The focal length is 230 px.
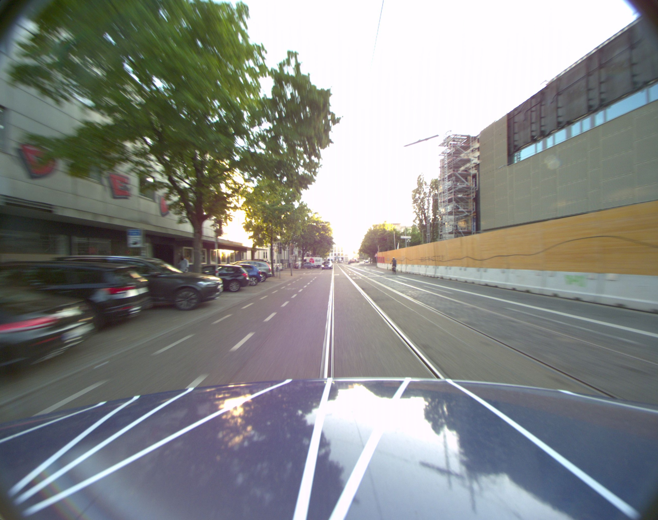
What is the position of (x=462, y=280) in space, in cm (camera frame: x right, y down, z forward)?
(878, 122, 1538)

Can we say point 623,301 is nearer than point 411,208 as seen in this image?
Yes

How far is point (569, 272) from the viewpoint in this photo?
8.55 metres

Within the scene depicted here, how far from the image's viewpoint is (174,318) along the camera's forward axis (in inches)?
286

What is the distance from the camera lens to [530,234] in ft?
33.1

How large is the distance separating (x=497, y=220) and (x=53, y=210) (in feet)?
126

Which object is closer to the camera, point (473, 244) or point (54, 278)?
point (54, 278)

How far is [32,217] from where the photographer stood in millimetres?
7378

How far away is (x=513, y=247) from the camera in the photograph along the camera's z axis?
11.1 m

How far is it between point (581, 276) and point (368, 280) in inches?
469

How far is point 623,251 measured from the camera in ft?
22.6

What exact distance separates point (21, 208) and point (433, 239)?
64183 mm

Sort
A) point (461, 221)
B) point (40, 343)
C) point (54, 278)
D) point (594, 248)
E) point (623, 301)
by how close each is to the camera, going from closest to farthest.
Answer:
point (40, 343) < point (54, 278) < point (623, 301) < point (594, 248) < point (461, 221)

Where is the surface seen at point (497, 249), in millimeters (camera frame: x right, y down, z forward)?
(8834, -710, 12230)

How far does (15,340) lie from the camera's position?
3038 millimetres

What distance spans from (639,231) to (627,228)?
11.1 inches

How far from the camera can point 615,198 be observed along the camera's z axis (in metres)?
19.0

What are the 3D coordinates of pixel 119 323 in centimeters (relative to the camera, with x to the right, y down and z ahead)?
(-479, 138, 526)

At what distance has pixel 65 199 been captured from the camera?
9227mm

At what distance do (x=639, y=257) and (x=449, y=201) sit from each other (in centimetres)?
3299

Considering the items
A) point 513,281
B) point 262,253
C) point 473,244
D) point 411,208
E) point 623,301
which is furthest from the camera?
point 411,208

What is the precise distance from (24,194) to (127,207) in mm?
3994

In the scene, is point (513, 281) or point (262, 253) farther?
point (262, 253)
